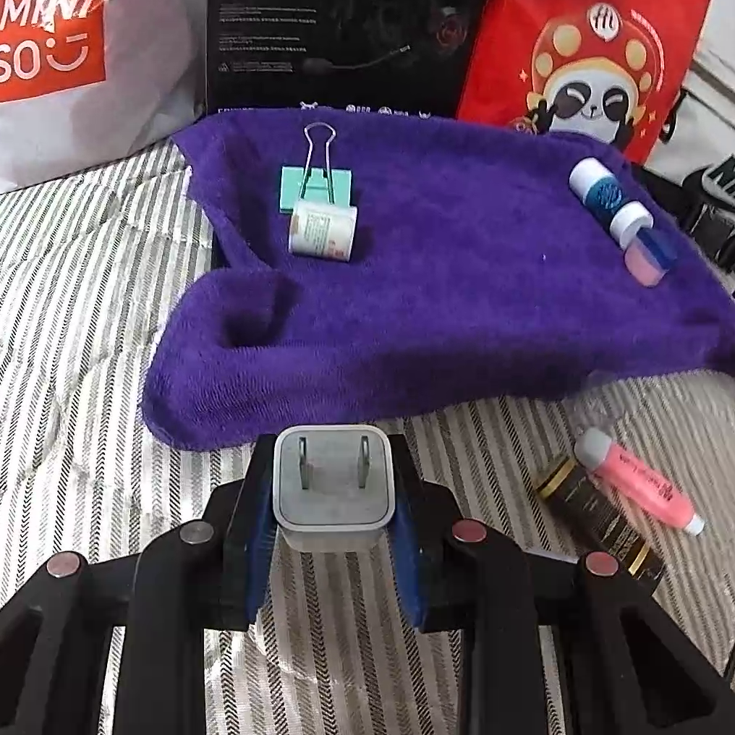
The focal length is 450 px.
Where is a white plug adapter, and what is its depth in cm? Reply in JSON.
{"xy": [334, 487], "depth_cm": 10.0}
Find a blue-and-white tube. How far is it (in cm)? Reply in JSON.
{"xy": [602, 194], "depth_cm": 28.3}
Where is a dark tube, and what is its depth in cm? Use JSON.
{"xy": [598, 513], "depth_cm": 15.0}
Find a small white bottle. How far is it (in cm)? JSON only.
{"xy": [323, 231], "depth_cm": 21.1}
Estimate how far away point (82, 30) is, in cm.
17.6
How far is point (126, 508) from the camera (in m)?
0.145
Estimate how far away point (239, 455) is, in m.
0.166
